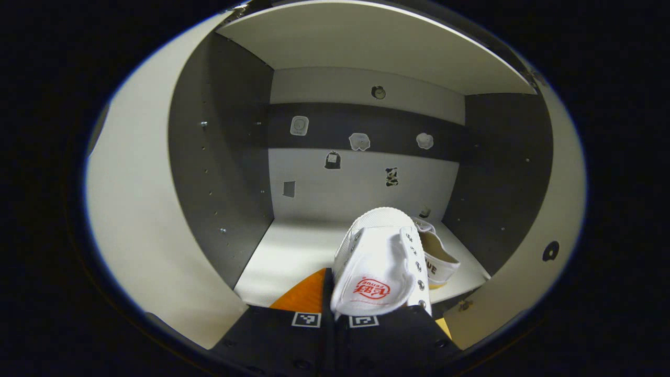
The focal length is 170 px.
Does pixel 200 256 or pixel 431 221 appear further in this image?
pixel 431 221

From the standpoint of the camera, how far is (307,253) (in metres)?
0.322

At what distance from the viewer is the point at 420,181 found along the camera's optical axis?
39.9 cm

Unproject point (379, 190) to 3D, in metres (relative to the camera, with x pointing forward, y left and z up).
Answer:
(0.409, -0.115, 0.000)

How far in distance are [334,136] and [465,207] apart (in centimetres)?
39.1

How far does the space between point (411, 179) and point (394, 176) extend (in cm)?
4.9

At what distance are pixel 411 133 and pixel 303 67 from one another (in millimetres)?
319

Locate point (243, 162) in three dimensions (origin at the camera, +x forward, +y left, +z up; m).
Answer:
(0.257, 0.156, 0.055)

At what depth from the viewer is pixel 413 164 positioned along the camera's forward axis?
0.381 metres

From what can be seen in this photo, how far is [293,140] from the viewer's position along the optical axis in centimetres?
36.3

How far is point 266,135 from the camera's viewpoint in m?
0.341

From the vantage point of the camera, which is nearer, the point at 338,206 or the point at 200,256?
the point at 200,256

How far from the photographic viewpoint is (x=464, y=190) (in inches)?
13.73

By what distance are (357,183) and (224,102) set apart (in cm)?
33.9

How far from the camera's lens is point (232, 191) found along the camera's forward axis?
0.226m

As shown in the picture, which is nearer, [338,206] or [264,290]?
[264,290]

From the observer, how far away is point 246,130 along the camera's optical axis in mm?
245
